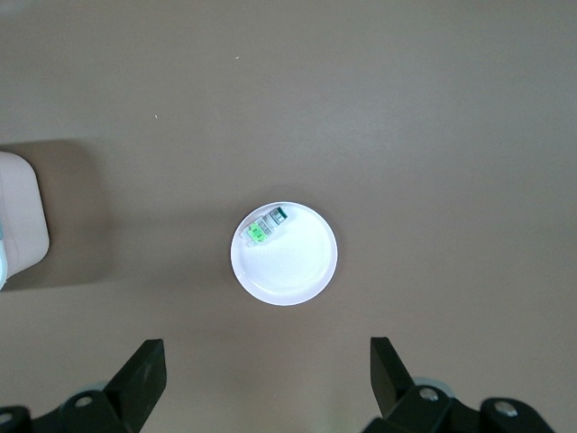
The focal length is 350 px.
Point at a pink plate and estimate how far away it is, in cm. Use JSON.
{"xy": [297, 261], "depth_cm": 62.2}
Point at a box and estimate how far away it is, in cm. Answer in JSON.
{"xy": [19, 216], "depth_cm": 53.4}
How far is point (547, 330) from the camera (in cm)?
64.4
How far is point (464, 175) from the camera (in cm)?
59.9
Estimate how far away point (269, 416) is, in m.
0.675
